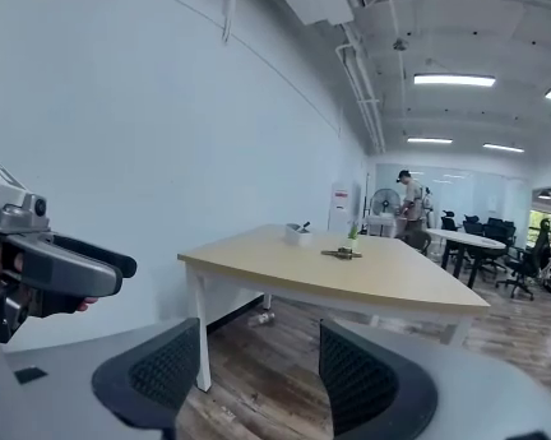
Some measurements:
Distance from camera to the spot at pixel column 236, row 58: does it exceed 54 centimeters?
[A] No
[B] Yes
B
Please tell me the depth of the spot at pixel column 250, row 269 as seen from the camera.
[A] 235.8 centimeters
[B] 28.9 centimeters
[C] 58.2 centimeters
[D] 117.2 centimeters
C
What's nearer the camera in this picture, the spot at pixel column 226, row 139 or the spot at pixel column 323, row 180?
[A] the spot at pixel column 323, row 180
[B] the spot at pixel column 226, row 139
B
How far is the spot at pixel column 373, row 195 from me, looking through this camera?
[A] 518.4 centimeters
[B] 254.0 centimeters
A
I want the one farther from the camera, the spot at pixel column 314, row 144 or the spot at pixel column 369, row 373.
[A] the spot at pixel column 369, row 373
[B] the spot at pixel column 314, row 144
B
